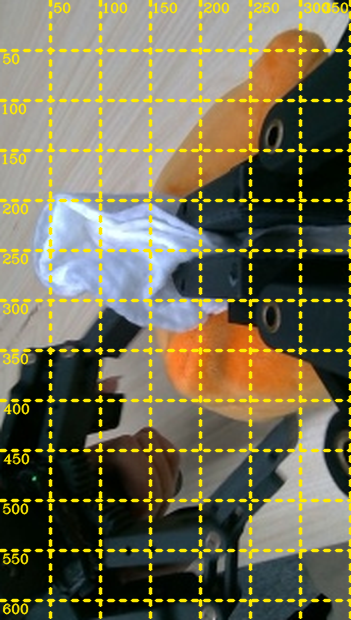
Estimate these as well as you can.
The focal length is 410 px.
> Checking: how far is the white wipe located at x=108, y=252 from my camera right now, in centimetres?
10.9
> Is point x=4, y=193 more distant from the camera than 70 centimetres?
No.
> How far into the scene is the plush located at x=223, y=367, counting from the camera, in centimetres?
11.0
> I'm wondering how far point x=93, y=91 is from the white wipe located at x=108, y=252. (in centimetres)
24.9
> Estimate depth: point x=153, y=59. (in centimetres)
26.1
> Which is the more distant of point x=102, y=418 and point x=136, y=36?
point x=136, y=36
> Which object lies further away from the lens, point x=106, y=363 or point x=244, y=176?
point x=106, y=363
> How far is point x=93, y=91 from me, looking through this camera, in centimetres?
30.3
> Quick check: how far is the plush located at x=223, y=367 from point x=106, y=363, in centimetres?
24.3
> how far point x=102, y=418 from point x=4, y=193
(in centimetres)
30.5
